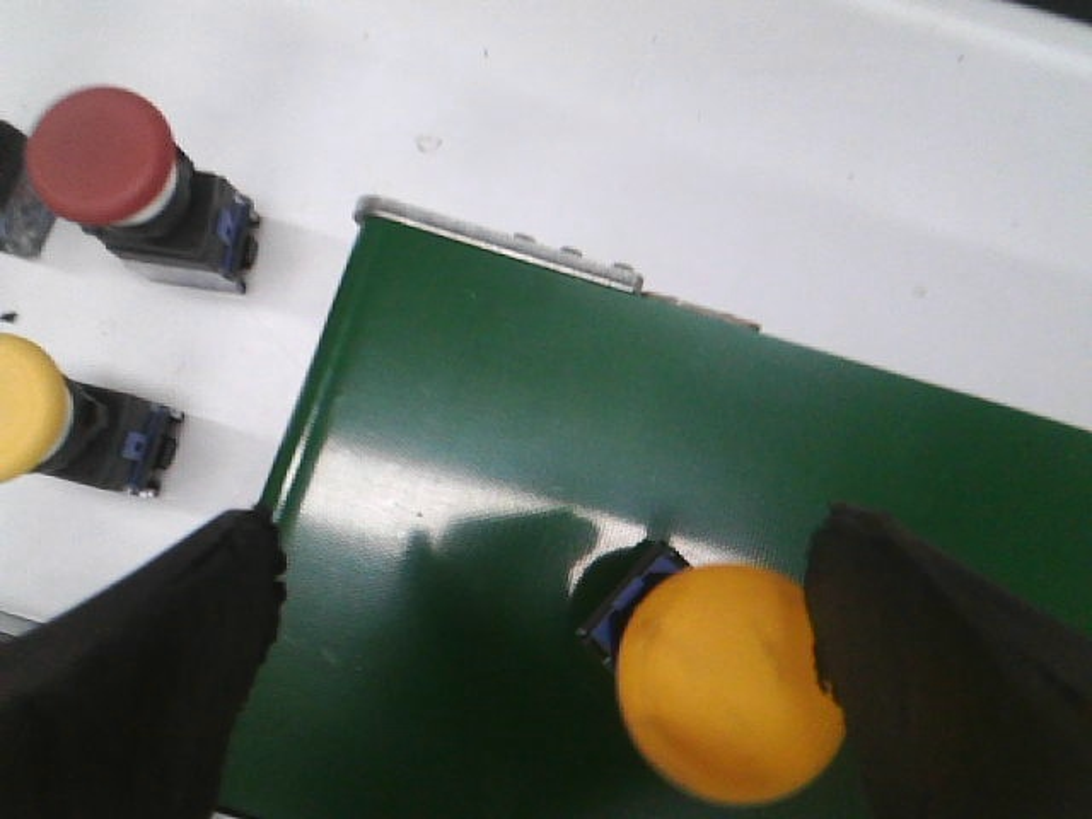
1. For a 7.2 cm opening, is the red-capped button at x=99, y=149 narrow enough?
Yes.
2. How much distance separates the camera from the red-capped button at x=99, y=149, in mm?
229 mm.
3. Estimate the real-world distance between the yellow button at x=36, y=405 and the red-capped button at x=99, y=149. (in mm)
71 mm.
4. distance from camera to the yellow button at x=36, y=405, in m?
0.216 m.
